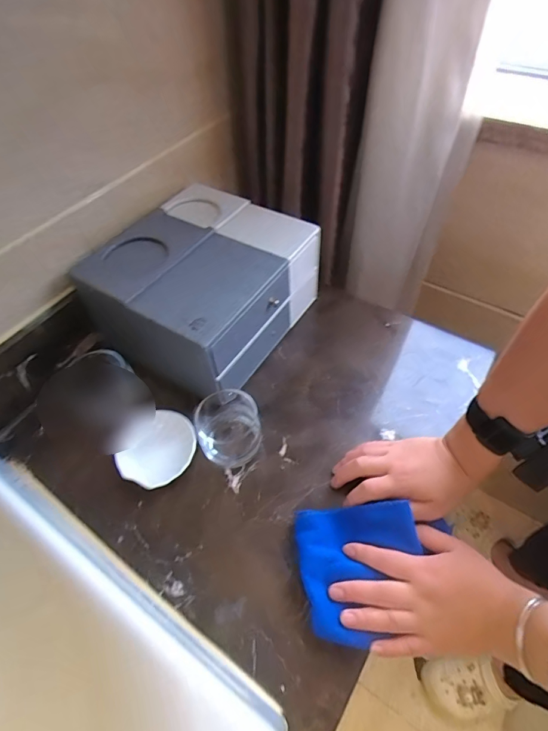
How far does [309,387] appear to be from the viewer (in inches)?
21.47

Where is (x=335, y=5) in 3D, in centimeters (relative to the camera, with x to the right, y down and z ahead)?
(8.0, -46.5, 51.3)

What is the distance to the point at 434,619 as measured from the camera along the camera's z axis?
1.169ft

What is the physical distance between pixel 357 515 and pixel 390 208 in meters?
0.51

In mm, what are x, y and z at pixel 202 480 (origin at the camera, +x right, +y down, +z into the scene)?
(-83, 134, 461)

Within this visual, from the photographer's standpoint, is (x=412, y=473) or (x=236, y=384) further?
(x=236, y=384)

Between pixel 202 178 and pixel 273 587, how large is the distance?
0.62m

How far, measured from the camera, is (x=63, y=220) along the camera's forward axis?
459 mm

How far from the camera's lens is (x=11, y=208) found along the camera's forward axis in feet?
1.29

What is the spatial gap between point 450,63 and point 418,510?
0.57 metres

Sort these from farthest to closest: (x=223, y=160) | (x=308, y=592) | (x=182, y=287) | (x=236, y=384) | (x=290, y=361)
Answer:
1. (x=223, y=160)
2. (x=290, y=361)
3. (x=236, y=384)
4. (x=182, y=287)
5. (x=308, y=592)

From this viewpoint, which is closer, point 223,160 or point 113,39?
point 113,39

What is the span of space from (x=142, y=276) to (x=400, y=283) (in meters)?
0.51

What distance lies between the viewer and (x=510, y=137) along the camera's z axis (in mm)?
560

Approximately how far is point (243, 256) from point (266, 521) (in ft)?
1.06

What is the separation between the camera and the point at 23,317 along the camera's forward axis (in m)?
0.48

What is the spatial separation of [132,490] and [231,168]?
23.03 inches

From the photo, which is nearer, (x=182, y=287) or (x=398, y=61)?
(x=182, y=287)

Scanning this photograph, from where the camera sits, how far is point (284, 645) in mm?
370

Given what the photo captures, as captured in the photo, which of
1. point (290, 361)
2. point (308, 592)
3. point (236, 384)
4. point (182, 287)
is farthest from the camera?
point (290, 361)

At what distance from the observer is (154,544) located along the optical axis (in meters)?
0.42

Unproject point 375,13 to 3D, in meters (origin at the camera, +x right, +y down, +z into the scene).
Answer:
(0.132, -0.460, 0.518)

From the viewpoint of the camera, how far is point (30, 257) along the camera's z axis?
439 mm
